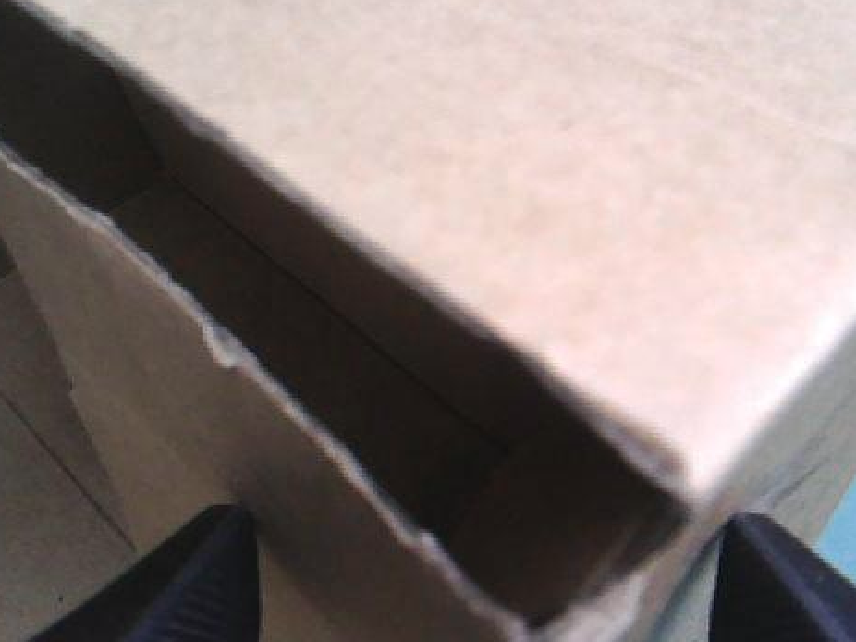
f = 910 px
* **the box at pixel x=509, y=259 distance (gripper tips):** 48mm
